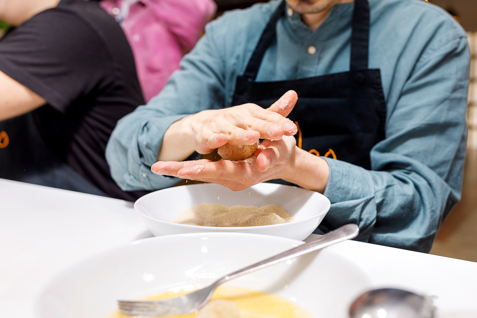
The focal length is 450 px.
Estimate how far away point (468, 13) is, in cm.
63.1
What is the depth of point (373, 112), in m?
0.643
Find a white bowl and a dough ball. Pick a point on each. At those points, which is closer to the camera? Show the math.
White bowl: at (253, 196), depth ≈ 55.7 cm
Dough ball: at (237, 151), depth ≈ 49.5 cm
Comparison: 49.5 < 55.7
Closer: dough ball
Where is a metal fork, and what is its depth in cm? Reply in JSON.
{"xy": [207, 292], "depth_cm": 37.9}
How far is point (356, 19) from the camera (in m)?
0.669
